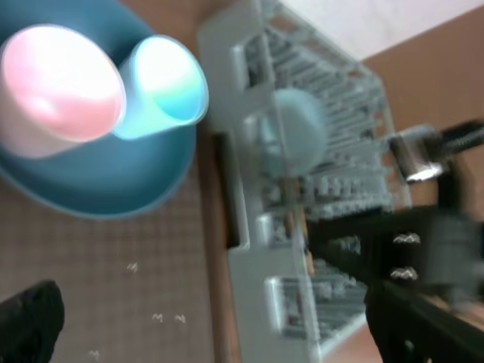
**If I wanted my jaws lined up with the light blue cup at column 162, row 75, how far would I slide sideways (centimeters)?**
4.6 centimeters left

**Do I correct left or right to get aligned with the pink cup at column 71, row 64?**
left

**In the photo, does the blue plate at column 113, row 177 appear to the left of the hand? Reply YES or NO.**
YES

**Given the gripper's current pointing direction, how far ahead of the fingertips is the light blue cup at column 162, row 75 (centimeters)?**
around 24.2 centimeters

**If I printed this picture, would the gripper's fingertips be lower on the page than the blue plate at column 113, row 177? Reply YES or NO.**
YES

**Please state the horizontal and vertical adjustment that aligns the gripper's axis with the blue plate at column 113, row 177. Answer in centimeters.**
9.4 centimeters left, 6.0 centimeters down

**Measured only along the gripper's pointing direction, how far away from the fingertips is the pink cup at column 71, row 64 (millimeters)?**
around 164 millimeters

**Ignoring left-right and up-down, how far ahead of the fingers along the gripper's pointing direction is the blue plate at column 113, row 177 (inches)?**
around 8.2 inches

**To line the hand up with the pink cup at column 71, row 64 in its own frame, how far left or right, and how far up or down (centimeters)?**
9.7 centimeters left, 4.7 centimeters up

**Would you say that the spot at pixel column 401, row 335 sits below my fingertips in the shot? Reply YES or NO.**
YES

